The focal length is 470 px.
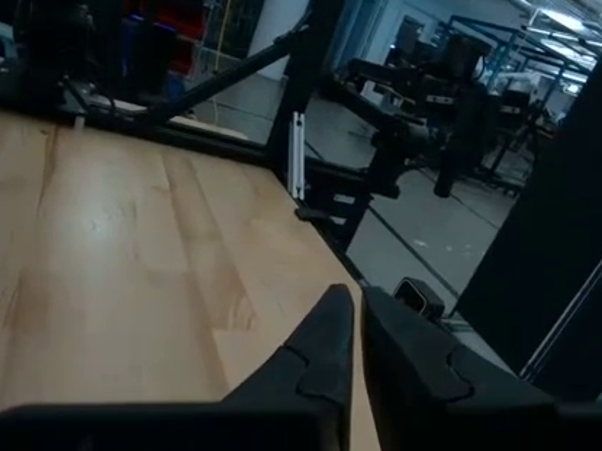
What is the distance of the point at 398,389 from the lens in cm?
7.4

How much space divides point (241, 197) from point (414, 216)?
3.54 metres

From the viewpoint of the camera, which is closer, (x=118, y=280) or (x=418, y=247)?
(x=118, y=280)

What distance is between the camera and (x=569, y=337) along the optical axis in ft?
6.48

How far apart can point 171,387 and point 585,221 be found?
2123 mm

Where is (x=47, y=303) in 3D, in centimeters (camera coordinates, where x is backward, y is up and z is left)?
(-34.7, -5.8, 18.6)

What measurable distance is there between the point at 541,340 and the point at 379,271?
3.191 feet

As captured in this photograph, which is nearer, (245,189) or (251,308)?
(251,308)

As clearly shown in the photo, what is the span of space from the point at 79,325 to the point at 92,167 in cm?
29.3

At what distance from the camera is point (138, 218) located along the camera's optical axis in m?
0.51

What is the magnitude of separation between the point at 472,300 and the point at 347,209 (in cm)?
177.3

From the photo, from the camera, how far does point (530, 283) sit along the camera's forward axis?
7.078 feet

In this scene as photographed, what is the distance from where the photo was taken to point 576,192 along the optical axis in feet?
6.67

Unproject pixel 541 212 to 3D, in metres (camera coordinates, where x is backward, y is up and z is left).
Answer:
(-2.165, 0.061, -1.132)

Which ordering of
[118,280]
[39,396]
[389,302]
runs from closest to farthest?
[389,302], [39,396], [118,280]

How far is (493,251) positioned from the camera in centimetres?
236.6

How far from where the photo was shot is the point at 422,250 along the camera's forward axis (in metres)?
3.37

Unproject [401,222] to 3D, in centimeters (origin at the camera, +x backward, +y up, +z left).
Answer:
(-374.7, 2.2, -80.5)

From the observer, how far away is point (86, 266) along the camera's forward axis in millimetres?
402

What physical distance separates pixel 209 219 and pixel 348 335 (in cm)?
50.3

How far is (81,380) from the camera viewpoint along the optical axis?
0.30 meters

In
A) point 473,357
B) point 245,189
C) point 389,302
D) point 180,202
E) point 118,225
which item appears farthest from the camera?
point 245,189

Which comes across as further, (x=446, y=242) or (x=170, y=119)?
(x=446, y=242)
